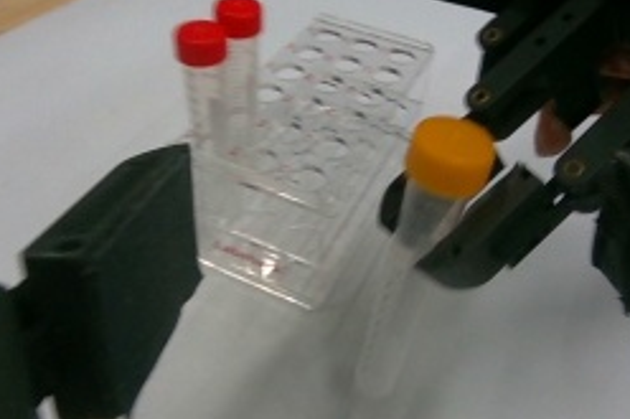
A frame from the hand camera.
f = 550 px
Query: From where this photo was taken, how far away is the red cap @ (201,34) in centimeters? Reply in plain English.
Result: The camera sees the red cap @ (201,34) at a depth of 21.5 cm.
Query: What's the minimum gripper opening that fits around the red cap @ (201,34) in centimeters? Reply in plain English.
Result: The breadth of the red cap @ (201,34) is about 1.8 cm.
